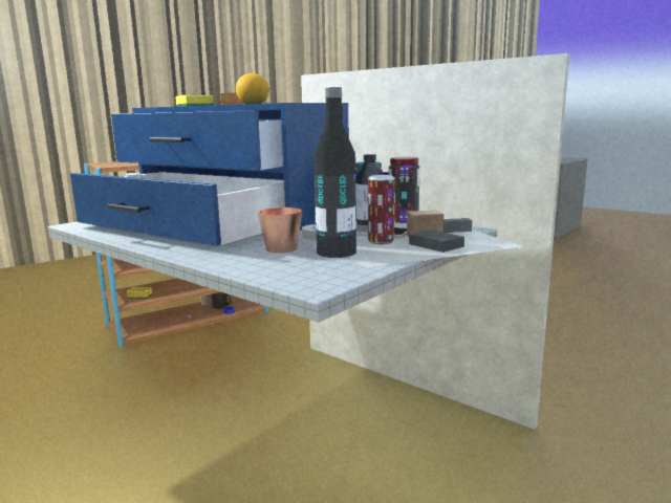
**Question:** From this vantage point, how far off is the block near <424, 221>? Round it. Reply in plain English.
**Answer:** The z-distance from the camera to the block near <424, 221> is 43 inches.

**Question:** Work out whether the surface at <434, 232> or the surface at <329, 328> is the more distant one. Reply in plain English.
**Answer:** Comparing the surface at <329, 328> and the surface at <434, 232>, the more distant object is the surface at <329, 328>.

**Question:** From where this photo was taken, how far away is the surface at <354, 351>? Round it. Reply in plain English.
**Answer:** The camera depth at the surface at <354, 351> is 79 inches.

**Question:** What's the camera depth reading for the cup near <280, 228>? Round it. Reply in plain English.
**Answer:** The camera sees the cup near <280, 228> at a depth of 39 inches.

